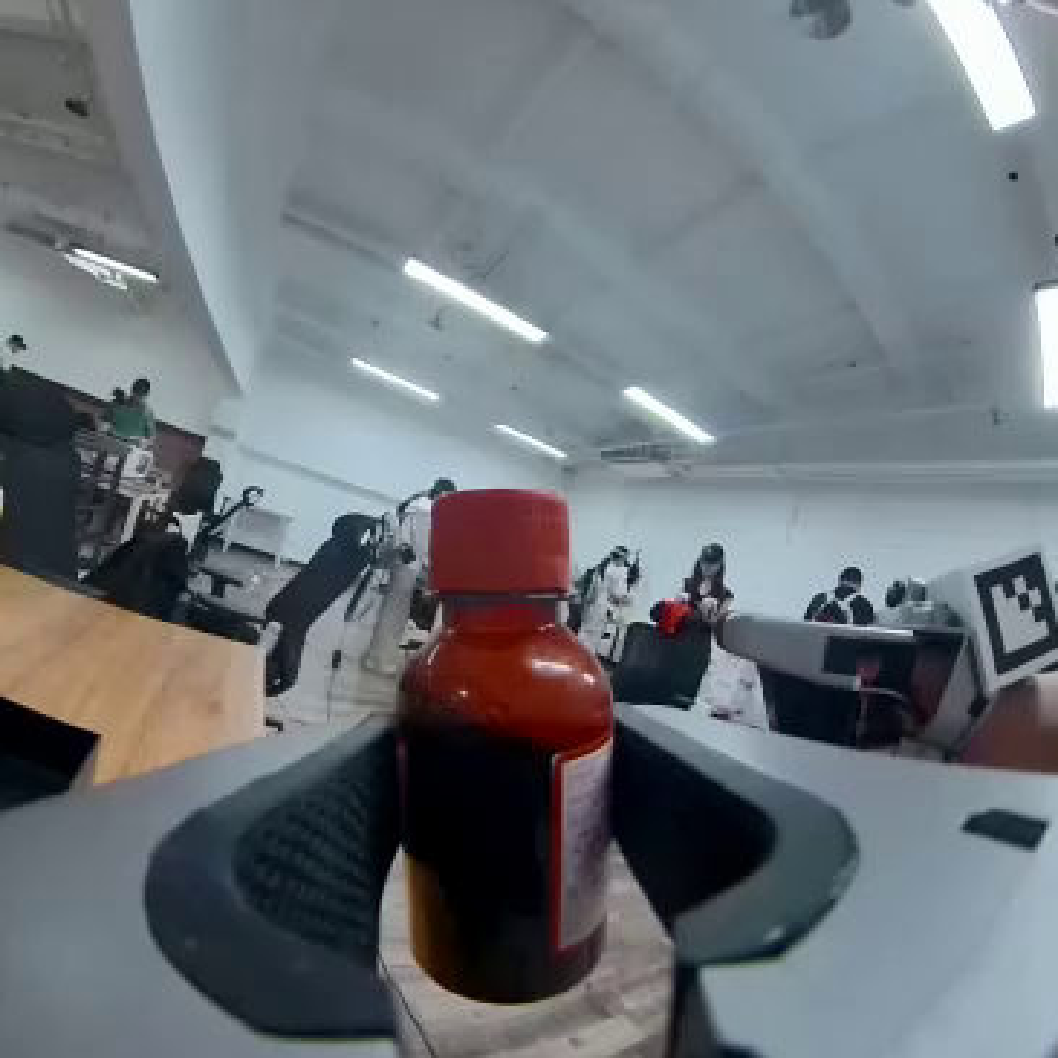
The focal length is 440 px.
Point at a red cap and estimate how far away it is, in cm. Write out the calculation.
Position in the image: (501, 544)
Opposite edges: (432, 542), (568, 542)
Span in the image = 568 - 432 = 136 px
Real span: about 3.1 cm
Depth = focal length * real span / span in the image = 440 * 3.1 / 136 = 10.0 cm
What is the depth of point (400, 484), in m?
6.164
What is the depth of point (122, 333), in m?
4.235
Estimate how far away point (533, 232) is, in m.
3.144
